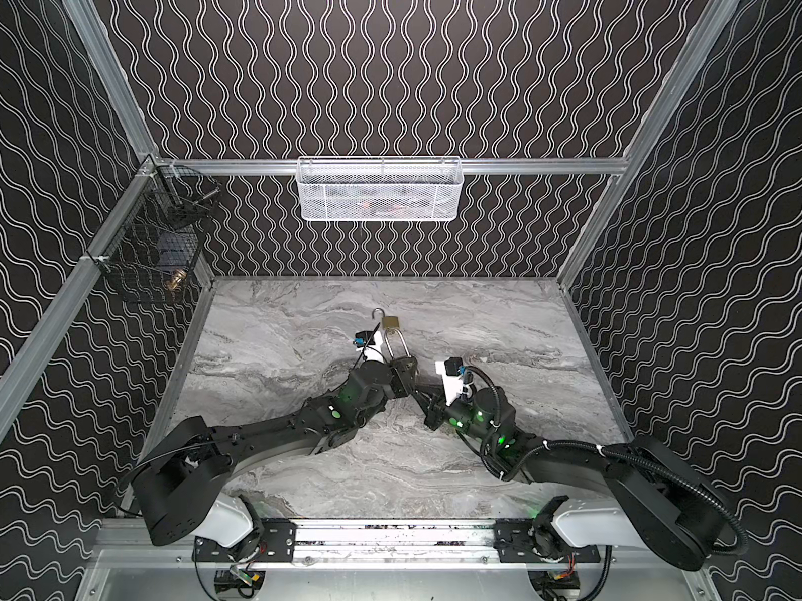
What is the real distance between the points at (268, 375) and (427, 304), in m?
0.52
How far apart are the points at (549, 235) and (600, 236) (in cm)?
13.8
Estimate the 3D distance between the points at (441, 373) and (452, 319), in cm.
42.0
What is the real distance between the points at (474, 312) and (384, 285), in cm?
29.4
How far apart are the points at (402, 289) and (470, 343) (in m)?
0.28
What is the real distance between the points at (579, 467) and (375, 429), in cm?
48.0
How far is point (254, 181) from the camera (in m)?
1.01
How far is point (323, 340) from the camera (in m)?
1.08
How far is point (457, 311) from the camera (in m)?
1.15
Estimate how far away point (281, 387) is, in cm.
98.3
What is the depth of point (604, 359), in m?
1.07
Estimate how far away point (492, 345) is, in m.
1.07
